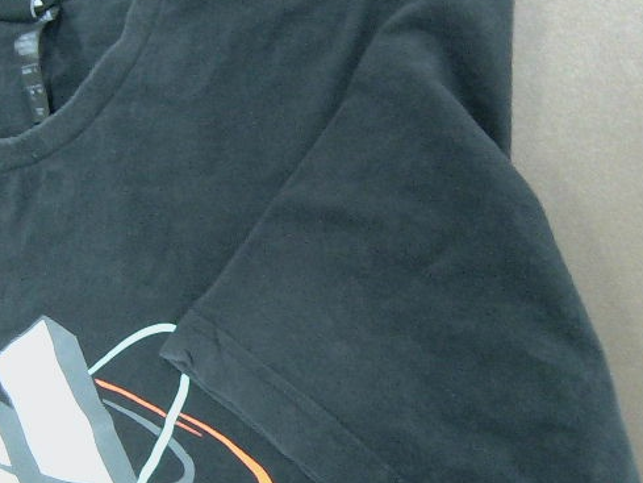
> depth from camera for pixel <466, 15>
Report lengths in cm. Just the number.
23.8
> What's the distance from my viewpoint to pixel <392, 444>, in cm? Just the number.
22.8
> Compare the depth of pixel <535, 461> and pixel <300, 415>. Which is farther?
pixel <300, 415>
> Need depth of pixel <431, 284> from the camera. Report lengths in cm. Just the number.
23.3
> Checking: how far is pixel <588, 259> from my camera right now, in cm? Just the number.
22.9
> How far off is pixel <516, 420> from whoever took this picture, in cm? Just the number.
21.4
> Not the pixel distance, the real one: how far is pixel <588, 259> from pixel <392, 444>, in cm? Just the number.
9.9
